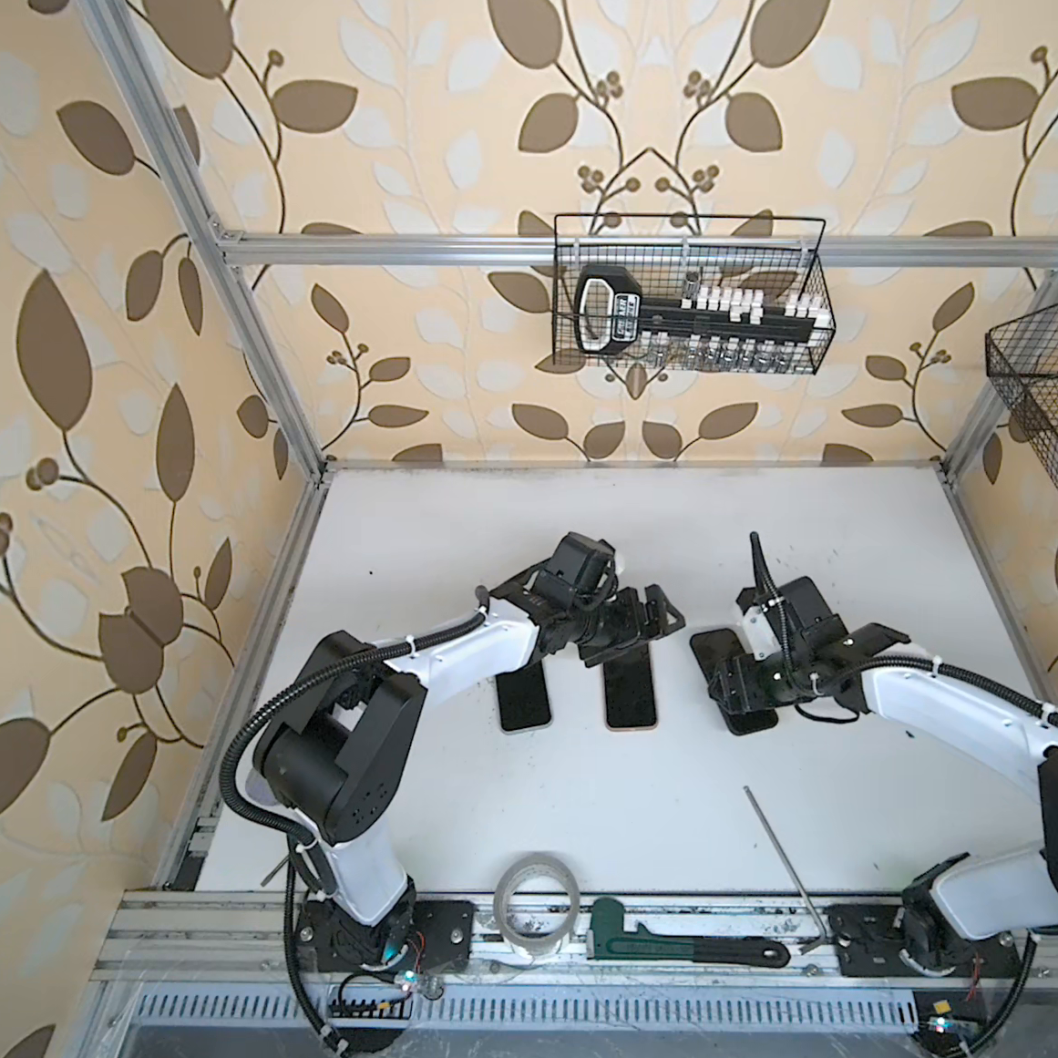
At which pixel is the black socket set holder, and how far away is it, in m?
(715, 323), 0.838 m
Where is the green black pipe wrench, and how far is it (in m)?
(607, 939), 0.740 m
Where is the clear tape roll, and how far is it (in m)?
(518, 867), 0.767 m
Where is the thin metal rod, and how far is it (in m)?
(826, 938), 0.755 m
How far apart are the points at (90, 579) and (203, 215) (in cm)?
50.1
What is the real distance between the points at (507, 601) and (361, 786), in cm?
24.4
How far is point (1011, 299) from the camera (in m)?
1.000
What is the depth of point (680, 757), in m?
0.897
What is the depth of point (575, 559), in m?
0.719
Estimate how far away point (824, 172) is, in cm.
86.2
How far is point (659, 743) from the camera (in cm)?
91.1
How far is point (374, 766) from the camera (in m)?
0.466
